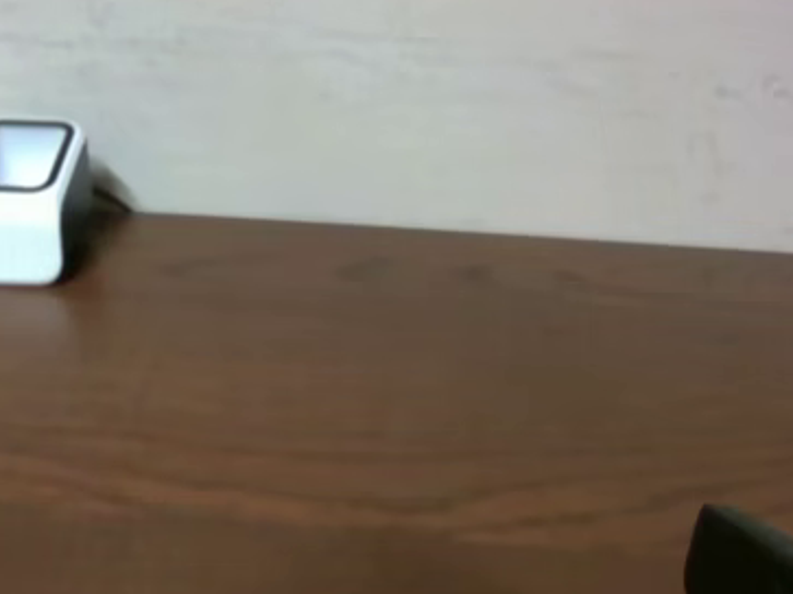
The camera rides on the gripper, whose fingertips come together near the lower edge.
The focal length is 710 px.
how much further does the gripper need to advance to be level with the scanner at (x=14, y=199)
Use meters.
0.393
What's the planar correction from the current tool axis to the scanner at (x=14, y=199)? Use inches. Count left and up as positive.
+8.0, -2.0
